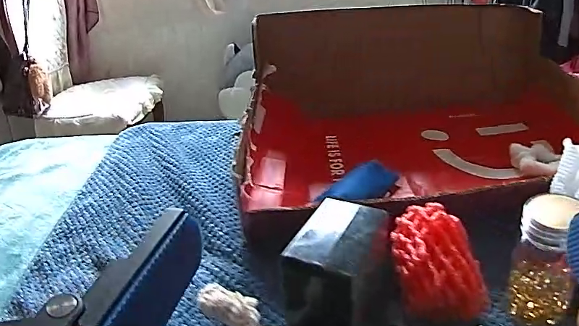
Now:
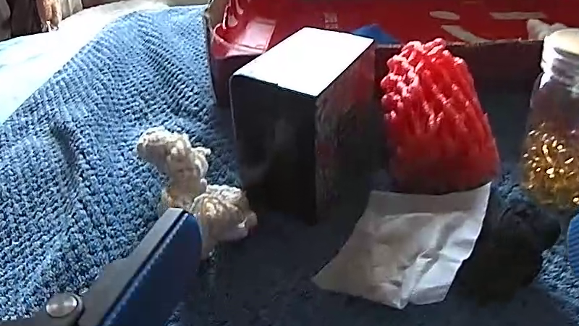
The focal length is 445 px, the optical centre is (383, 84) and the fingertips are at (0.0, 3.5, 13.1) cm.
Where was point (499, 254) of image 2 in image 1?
out of view
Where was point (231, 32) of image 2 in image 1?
[252, 176]
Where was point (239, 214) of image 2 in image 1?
out of view
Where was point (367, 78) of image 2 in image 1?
[380, 234]
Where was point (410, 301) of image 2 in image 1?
out of view
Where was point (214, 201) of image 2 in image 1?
out of view
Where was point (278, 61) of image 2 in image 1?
[313, 236]
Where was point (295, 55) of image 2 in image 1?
[325, 225]
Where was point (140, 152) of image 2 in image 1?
[202, 308]
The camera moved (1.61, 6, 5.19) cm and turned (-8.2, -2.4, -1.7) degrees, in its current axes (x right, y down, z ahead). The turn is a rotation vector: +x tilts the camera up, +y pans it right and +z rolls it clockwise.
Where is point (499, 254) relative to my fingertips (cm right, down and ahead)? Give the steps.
In image 1: out of view, so can't triangulate
Estimated depth ≈ 14.4 cm
Right of the camera ≈ 4.1 cm
Down from the camera ≈ 5.9 cm
Offset = (right, down, depth) - fingertips = (4.1, 5.9, 14.4) - (0.0, 3.5, 13.1) = (4.1, 2.4, 1.3) cm
Between the fingers? no
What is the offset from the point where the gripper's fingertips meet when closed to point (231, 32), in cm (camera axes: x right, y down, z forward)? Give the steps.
In image 1: (252, 176)
Lens distortion: too large to triangulate
Estimated depth ≈ 32.5 cm
Right of the camera ≈ -11.6 cm
Down from the camera ≈ -4.0 cm
Offset = (right, down, depth) - fingertips = (-11.6, -4.0, 32.5) - (0.0, 3.5, 13.1) = (-11.6, -7.5, 19.4) cm
Between the fingers? no
